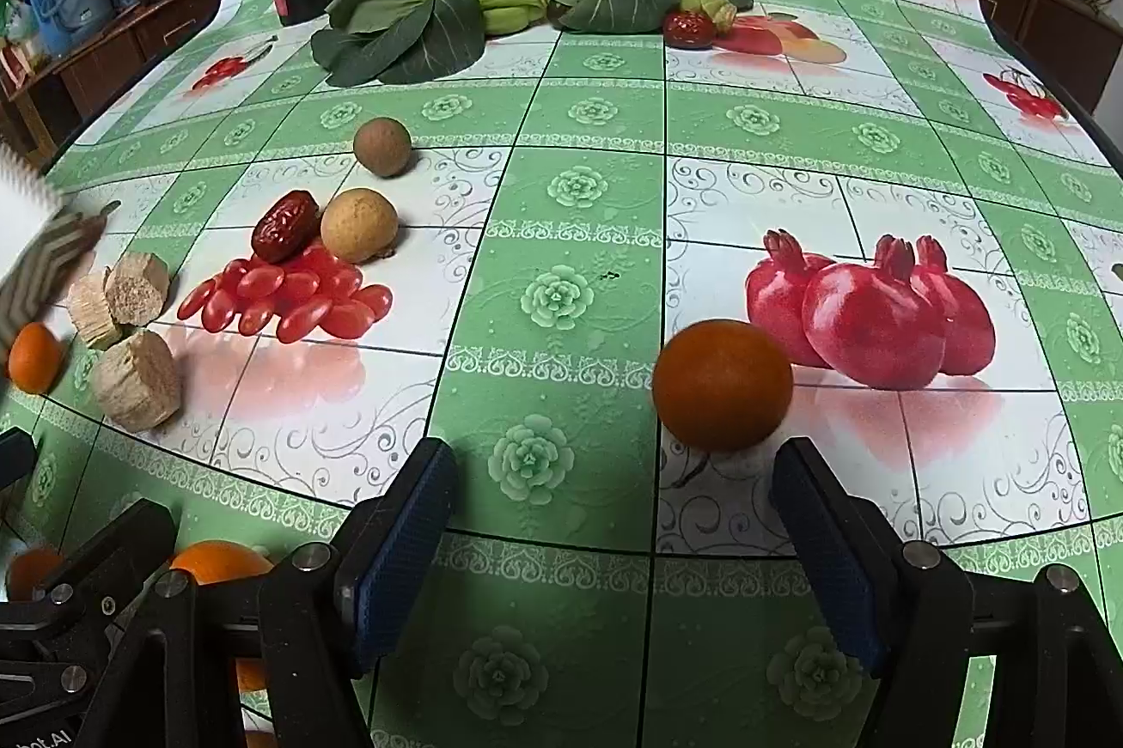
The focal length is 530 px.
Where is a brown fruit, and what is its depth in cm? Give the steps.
Position in the image: (723, 380)
Edge pixels: (652, 386), (792, 386)
Span in the image = 792 - 652 = 140 px
Physical span ≈ 3.0 cm
Depth = focal length · physical span / span in the image = 530 · 3.0 / 140 = 11.4 cm
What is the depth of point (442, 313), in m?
0.148
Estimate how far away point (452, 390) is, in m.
0.133
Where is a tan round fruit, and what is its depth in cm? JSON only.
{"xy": [361, 221], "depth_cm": 14.7}
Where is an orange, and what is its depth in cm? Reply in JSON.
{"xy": [213, 562], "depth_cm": 7.7}
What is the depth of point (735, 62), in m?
0.245
